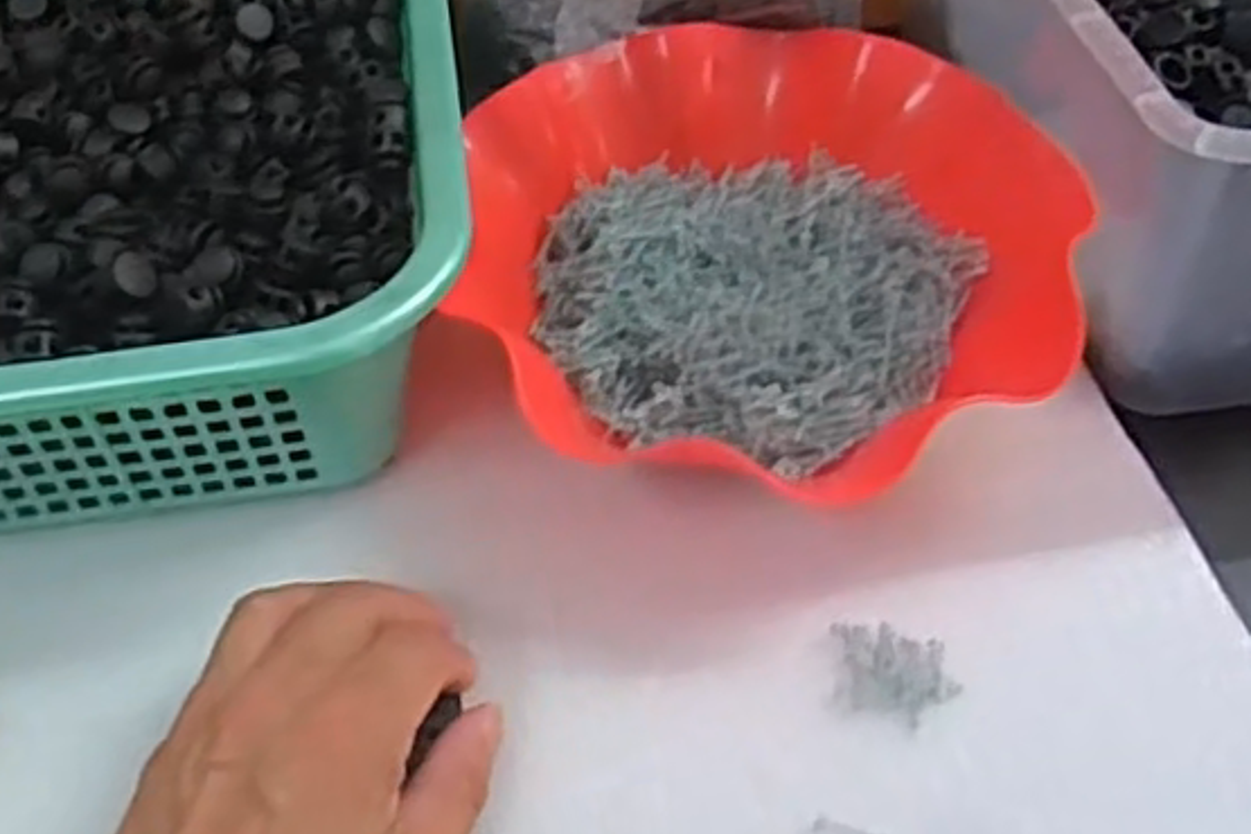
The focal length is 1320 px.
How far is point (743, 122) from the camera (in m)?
0.457
